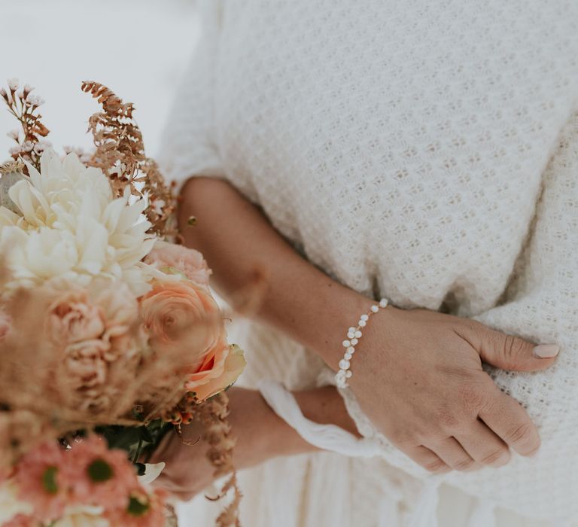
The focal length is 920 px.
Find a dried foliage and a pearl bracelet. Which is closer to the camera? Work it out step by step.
Dried foliage: at (127, 156), depth ≈ 50.9 cm
Pearl bracelet: at (353, 343), depth ≈ 60.3 cm
Compare the depths: 50.9 < 60.3
Answer: dried foliage
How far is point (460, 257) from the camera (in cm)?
59.1
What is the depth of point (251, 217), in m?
0.668
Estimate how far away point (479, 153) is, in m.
0.571
